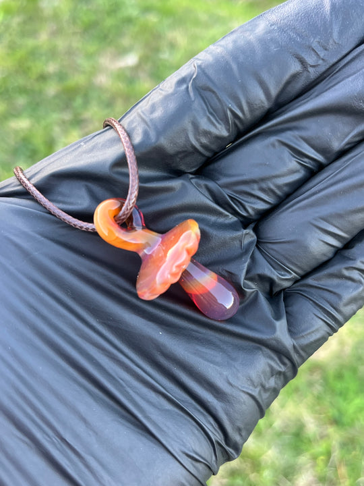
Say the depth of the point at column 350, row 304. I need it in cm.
19.4
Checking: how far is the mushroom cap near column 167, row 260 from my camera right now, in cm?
16.0
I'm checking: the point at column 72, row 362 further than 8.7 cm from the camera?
Yep.
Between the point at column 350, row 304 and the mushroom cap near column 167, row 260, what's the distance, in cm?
6.8
